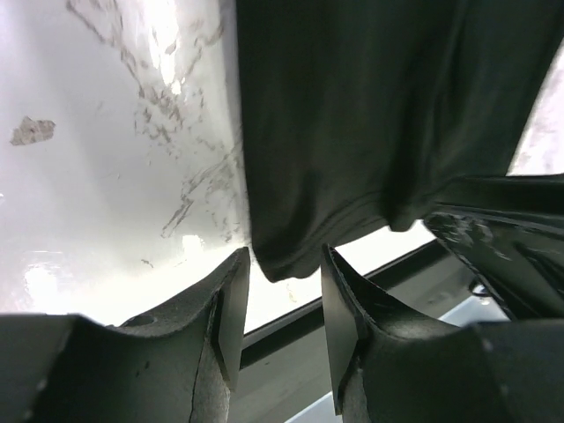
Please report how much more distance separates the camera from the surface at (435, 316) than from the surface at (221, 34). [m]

0.287 m

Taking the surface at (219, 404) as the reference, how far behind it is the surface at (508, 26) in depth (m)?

0.097 m

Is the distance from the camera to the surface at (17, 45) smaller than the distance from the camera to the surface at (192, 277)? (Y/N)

Y

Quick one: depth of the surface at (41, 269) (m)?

0.115 m

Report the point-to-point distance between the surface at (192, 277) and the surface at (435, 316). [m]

0.333 m

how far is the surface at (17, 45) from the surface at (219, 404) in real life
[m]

0.102 m

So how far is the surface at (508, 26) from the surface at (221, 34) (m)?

0.167 m

